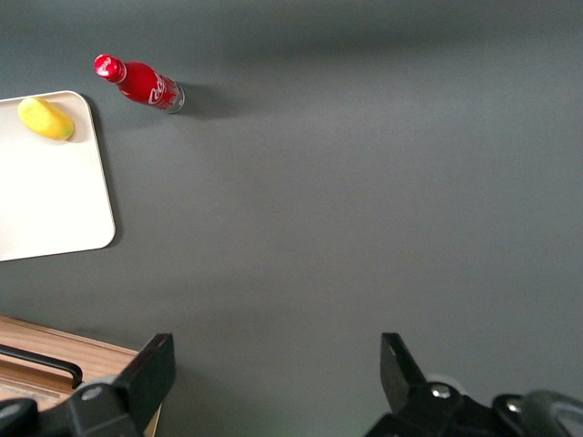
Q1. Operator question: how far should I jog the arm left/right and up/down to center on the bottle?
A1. Left: 193 mm and up: 189 mm.

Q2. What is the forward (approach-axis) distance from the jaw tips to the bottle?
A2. 317 mm.

